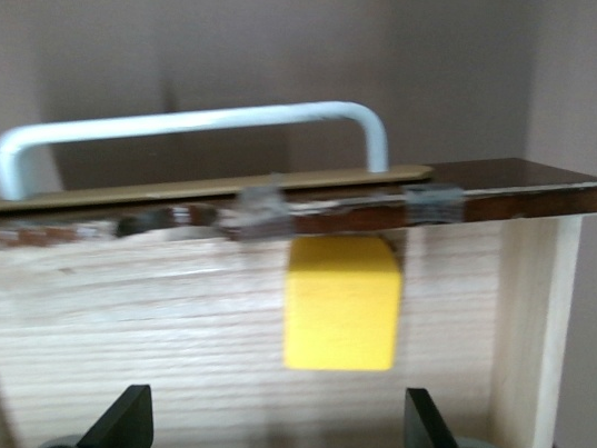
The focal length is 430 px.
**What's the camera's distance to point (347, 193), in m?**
About 0.166 m from the camera.

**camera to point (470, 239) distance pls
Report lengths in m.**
Around 0.225 m.

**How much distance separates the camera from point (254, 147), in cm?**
It's about 32.4 cm away.

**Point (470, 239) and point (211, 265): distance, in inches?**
5.4 in or so.

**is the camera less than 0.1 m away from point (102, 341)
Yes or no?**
no

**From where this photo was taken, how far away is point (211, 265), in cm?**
Depth: 23.0 cm.

